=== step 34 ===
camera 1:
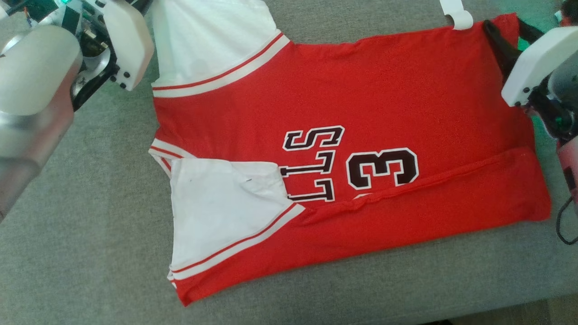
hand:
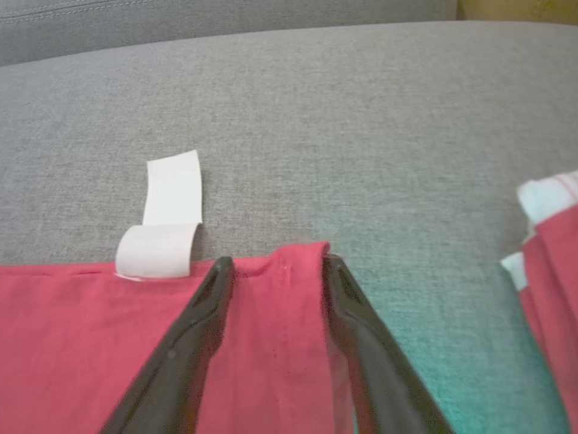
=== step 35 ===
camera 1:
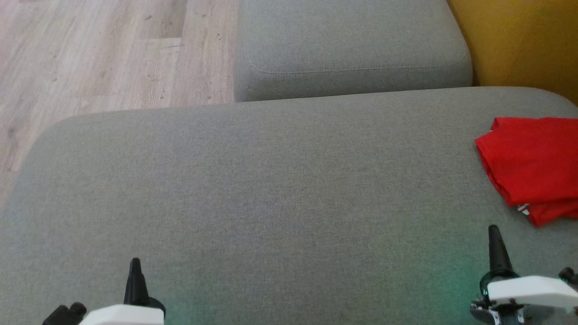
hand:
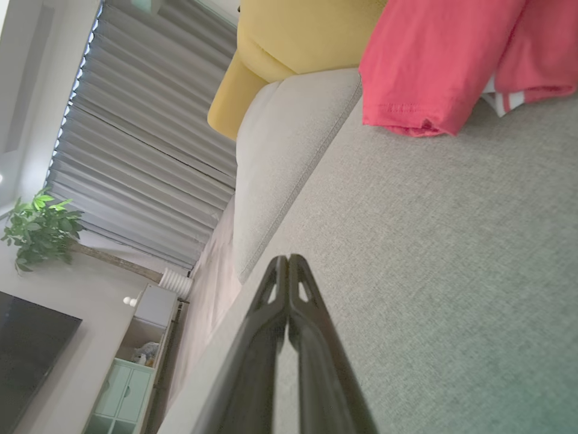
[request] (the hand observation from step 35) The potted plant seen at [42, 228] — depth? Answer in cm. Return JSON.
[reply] {"estimate_cm": 281.5}
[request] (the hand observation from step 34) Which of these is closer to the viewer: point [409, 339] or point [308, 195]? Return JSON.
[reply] {"estimate": "point [409, 339]"}
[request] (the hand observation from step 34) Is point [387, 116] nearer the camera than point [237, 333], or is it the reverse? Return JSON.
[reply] {"estimate": "point [237, 333]"}
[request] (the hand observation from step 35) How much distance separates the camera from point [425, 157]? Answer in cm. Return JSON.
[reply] {"estimate_cm": 21.5}
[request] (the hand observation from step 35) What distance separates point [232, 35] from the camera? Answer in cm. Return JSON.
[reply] {"estimate_cm": 322.2}
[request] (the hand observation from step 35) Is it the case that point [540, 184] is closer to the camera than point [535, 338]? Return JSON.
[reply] {"estimate": false}
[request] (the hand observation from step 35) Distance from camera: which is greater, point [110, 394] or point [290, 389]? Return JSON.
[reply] {"estimate": "point [110, 394]"}
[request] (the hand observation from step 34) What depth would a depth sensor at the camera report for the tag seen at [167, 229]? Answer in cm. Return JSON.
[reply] {"estimate_cm": 11.2}
